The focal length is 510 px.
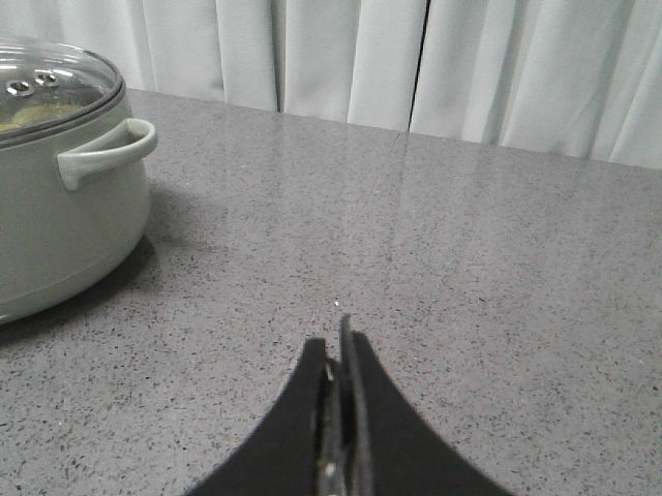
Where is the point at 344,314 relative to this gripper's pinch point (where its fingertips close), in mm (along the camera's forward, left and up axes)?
(269, -10, -28)

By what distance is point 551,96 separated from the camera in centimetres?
65.7

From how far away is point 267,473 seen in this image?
6.6 centimetres

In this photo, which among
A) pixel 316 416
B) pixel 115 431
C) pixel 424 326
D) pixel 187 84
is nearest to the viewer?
pixel 316 416

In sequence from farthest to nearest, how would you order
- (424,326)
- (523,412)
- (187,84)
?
(187,84)
(424,326)
(523,412)

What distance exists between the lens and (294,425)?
78mm

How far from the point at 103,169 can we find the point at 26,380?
0.139m

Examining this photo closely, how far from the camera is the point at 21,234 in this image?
315mm

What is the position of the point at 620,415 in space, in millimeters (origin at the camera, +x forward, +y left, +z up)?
(323, -183, -113)

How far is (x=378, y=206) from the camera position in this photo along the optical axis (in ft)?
1.766

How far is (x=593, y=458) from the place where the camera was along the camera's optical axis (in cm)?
29.5

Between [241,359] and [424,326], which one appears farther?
[424,326]

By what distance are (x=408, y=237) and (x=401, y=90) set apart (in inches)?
11.72

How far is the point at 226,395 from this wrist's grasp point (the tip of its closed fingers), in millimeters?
220

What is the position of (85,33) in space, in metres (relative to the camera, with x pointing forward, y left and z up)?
(0.809, 0.381, 0.319)

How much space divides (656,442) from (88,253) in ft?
1.252

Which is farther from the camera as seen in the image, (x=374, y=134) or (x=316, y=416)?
(x=374, y=134)

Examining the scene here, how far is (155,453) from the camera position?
280mm

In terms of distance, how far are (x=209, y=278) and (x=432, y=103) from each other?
435 mm

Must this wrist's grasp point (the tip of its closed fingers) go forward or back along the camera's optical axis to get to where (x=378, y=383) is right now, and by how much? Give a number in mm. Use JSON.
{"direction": "back", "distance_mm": 26}

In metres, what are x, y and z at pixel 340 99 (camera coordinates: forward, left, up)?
(0.744, -0.019, 0.199)

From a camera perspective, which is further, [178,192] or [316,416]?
[178,192]

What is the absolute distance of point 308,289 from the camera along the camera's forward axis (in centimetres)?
40.9

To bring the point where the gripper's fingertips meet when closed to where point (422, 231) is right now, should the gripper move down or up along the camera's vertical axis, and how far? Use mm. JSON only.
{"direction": "up", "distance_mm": 36}

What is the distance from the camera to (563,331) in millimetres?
387

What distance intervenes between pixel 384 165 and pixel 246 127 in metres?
0.208

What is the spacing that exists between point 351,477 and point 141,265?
0.372 meters
